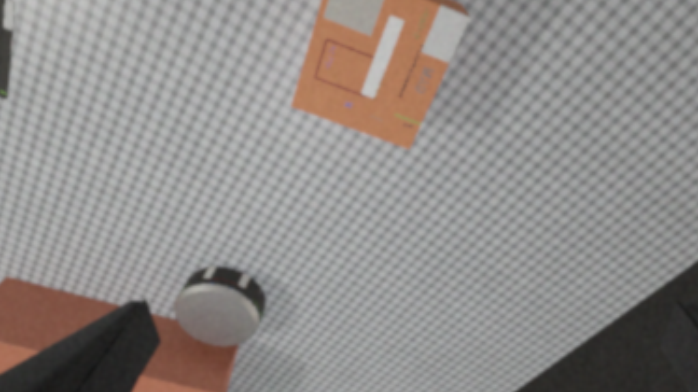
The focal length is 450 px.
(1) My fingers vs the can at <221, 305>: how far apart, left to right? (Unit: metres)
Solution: 0.168 metres to the left
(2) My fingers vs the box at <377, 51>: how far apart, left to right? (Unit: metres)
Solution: 0.015 metres to the left
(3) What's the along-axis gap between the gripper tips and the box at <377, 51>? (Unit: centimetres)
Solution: ~22.2 centimetres
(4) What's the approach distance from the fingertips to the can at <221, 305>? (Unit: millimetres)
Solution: ~254 millimetres
